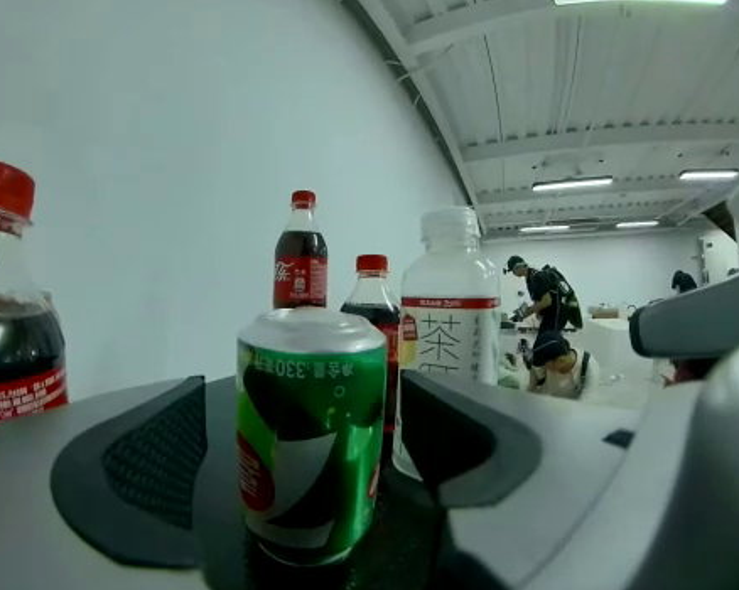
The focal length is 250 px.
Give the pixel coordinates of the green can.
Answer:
[311, 439]

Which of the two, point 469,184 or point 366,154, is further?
point 469,184

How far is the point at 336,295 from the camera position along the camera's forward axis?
0.943 meters

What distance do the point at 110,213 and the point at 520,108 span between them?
3166 millimetres

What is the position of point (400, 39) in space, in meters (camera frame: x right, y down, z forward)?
(0.295, -1.551, 1.148)

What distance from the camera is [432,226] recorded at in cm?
17.3

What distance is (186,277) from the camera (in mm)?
433

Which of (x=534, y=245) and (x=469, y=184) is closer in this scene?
(x=469, y=184)

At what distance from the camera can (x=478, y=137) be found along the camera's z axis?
2.652 meters

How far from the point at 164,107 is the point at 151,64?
0.109 m

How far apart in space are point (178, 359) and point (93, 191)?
1.201 ft

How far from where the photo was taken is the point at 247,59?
0.477 m

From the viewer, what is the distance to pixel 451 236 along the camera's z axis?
0.549ft

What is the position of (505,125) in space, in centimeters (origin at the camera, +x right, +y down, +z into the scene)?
(159.1, -175.9, 238.5)

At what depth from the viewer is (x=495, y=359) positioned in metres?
0.165

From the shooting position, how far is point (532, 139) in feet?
8.308

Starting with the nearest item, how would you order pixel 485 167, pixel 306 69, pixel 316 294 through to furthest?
1. pixel 316 294
2. pixel 306 69
3. pixel 485 167

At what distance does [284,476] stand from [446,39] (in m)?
2.038
